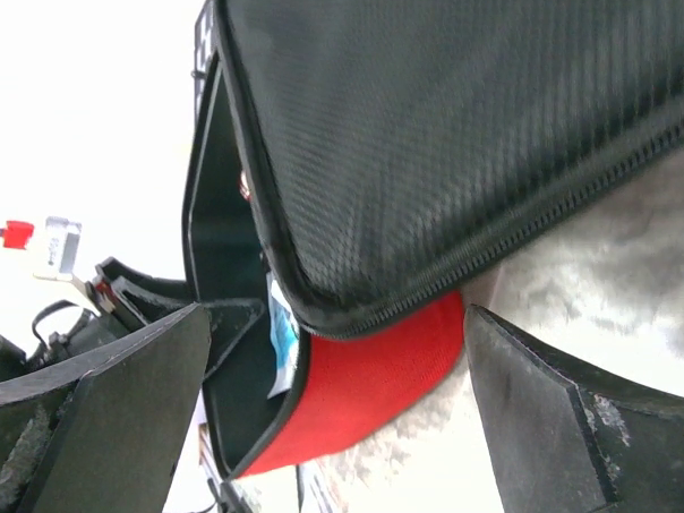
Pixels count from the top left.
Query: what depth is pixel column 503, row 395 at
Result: 4.4in
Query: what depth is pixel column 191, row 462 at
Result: 33.2in
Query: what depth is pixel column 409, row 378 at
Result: 8.6in
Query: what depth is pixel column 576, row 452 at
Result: 2.9in
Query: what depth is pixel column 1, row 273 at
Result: 27.9in
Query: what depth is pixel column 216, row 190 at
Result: 16.3in
